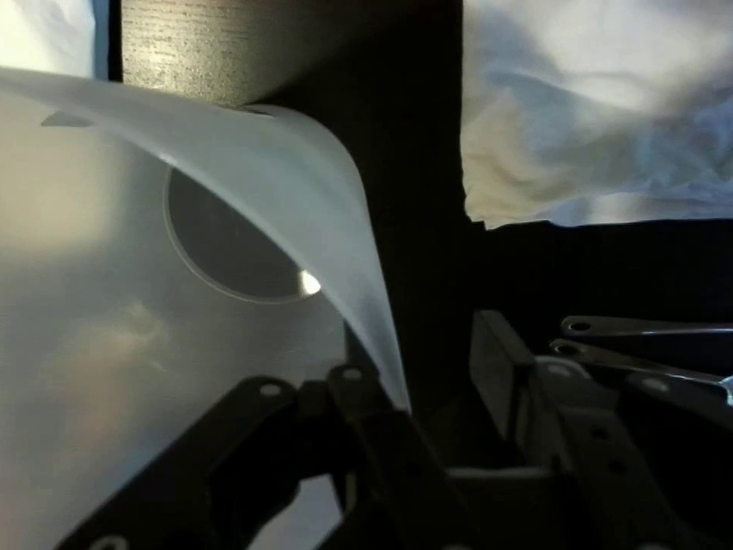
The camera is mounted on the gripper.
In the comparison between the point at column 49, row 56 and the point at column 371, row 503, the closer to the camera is the point at column 371, row 503.
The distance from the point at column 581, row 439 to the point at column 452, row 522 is 3.4 cm.
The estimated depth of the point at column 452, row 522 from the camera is 7.5 cm.
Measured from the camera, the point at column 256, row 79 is 40.3 cm away.
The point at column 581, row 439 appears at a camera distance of 9.8 cm.
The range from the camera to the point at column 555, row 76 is 39.2 cm.
